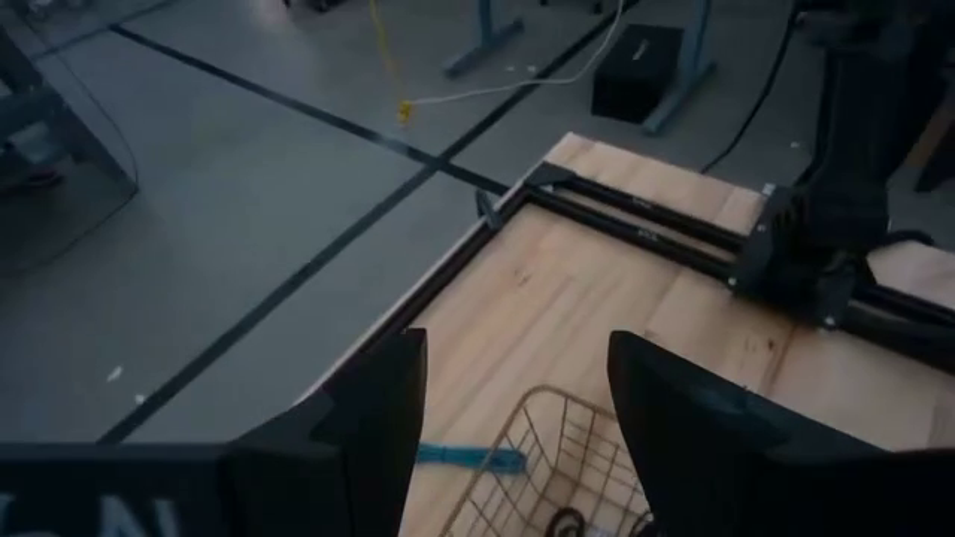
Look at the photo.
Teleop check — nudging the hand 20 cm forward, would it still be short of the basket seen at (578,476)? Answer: Yes
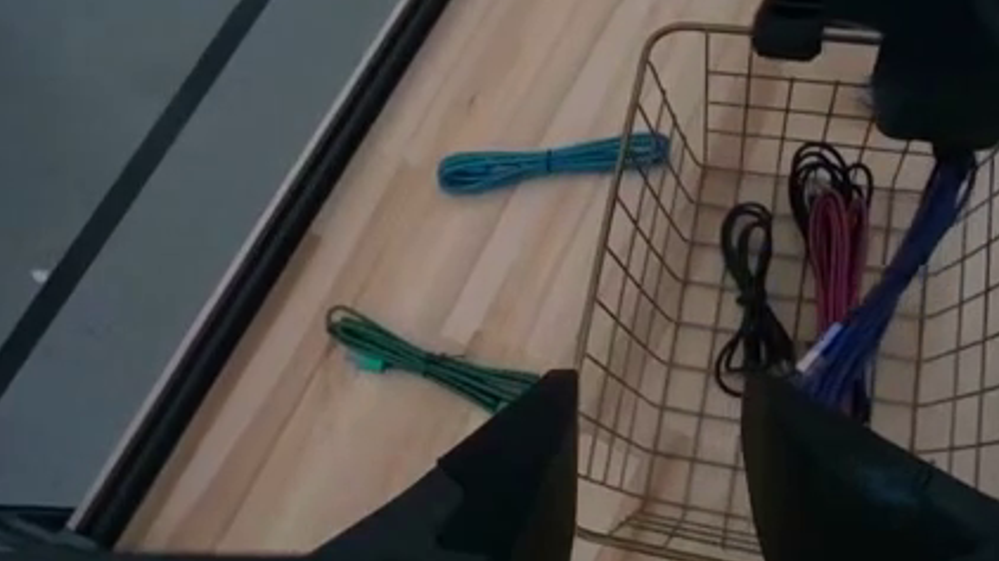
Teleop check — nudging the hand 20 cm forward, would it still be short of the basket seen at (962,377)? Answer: Yes
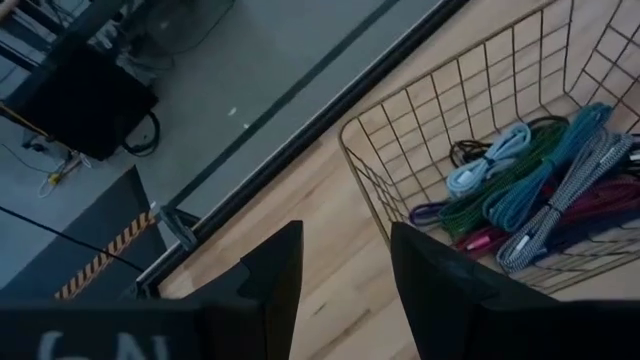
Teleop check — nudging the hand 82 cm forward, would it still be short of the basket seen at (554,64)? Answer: No
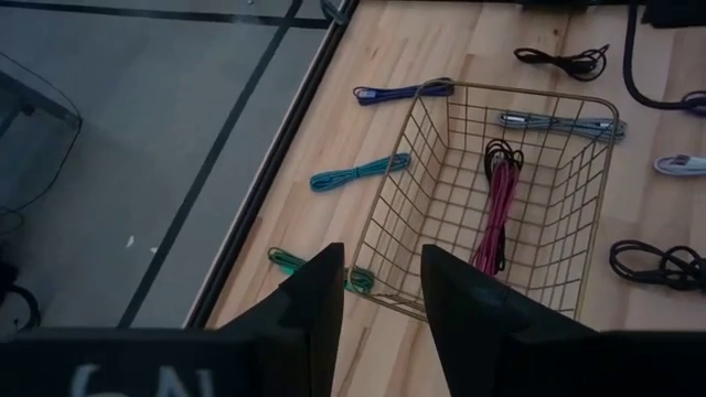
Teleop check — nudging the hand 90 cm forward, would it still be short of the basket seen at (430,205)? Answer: No
